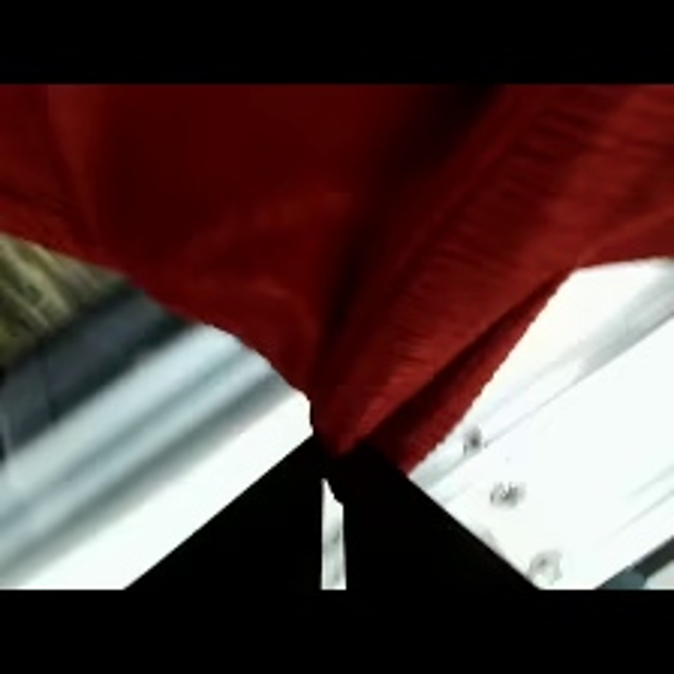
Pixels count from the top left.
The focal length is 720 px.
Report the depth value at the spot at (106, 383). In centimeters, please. 25.9 centimeters
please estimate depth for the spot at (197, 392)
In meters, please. 0.270 meters
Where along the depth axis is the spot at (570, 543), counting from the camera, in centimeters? 40.2 centimeters
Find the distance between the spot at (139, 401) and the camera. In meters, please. 0.265 meters
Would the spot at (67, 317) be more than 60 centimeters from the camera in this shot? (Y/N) N
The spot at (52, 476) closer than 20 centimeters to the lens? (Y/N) N
